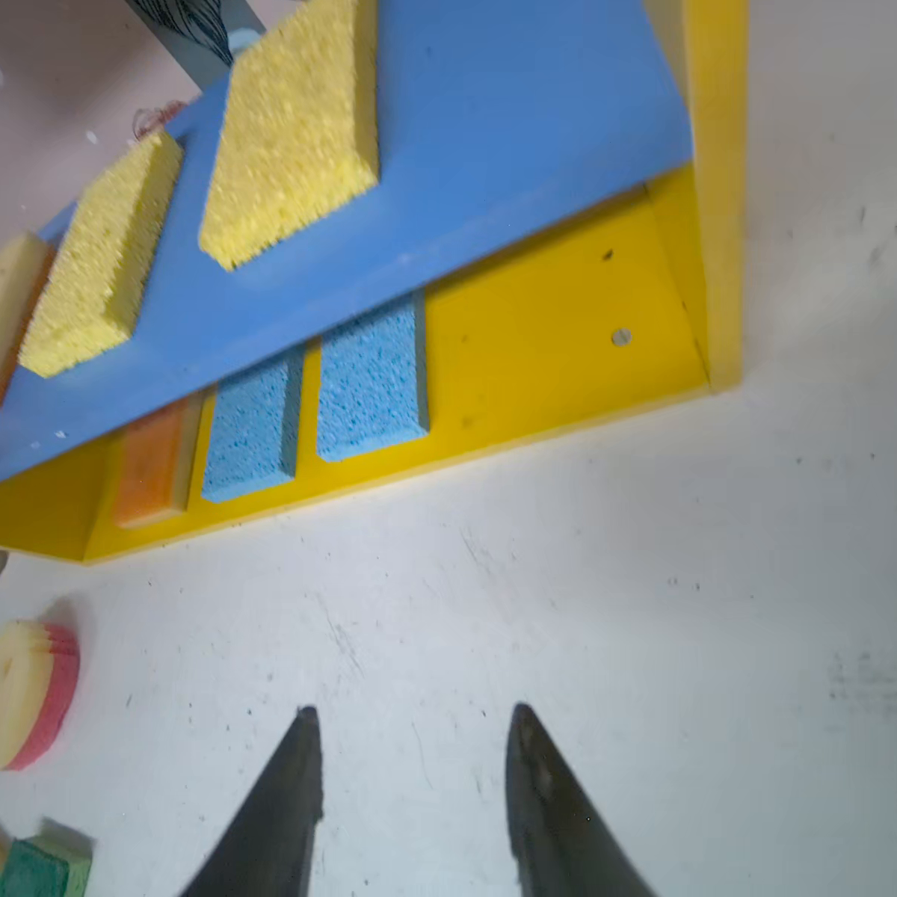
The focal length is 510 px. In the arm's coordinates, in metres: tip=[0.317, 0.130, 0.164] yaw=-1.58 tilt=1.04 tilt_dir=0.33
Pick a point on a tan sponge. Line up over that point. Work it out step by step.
Tan sponge: pixel (298, 160)
Where the gripper would land: (588, 724)
Gap right in the picture ~ -0.038 m
Gap up in the picture ~ 0.170 m
Picture right, in the arm's axes = (cos(yaw), sin(yaw)) = (cos(-1.58), sin(-1.58)) = (-0.009, -1.000)
Picture up, in the arm's axes = (-sin(yaw), cos(yaw)) = (1.000, -0.009)
Move = gap right * picture right + gap up * picture up = -0.038 * (-0.009, -1.000) + 0.170 * (1.000, -0.009) = (0.170, 0.036) m
Target = tip + move = (0.317, 0.130) + (0.170, 0.036) = (0.487, 0.166) m
Distance to move = sqrt(0.170**2 + 0.036**2) = 0.174 m
Lined up already (within 0.02 m)? 0.174 >= 0.02, so no
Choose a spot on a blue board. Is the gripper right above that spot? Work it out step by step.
Blue board: pixel (532, 116)
Where the gripper would land: (588, 724)
Gap right in the picture ~ 0.042 m, ignoring height (the point only appears left of the landing spot because of the viewpoint)
Gap up in the picture ~ 0.150 m
Picture right, in the arm's axes = (cos(yaw), sin(yaw)) = (cos(-1.58), sin(-1.58)) = (-0.009, -1.000)
Picture up, in the arm's axes = (-sin(yaw), cos(yaw)) = (1.000, -0.009)
Move = gap right * picture right + gap up * picture up = 0.042 * (-0.009, -1.000) + 0.150 * (1.000, -0.009) = (0.150, -0.043) m
Target = tip + move = (0.317, 0.130) + (0.150, -0.043) = (0.467, 0.087) m
Distance to move = sqrt(0.150**2 + (-0.043)**2) = 0.156 m
Lined up (within 0.02 m)? 0.156 >= 0.02, so no
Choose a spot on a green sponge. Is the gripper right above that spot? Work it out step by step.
Green sponge: pixel (54, 864)
Where the gripper would land: (588, 724)
Gap right in the picture ~ -0.341 m
Gap up in the picture ~ -0.070 m
Picture right, in the arm's axes = (cos(yaw), sin(yaw)) = (cos(-1.58), sin(-1.58)) = (-0.009, -1.000)
Picture up, in the arm's axes = (-sin(yaw), cos(yaw)) = (1.000, -0.009)
Move = gap right * picture right + gap up * picture up = -0.341 * (-0.009, -1.000) + (-0.070) * (1.000, -0.009) = (-0.067, 0.342) m
Target = tip + move = (0.317, 0.130) + (-0.067, 0.342) = (0.250, 0.472) m
Distance to move = sqrt((-0.067)**2 + 0.342**2) = 0.349 m
Lined up (within 0.02 m)? 0.349 >= 0.02, so no
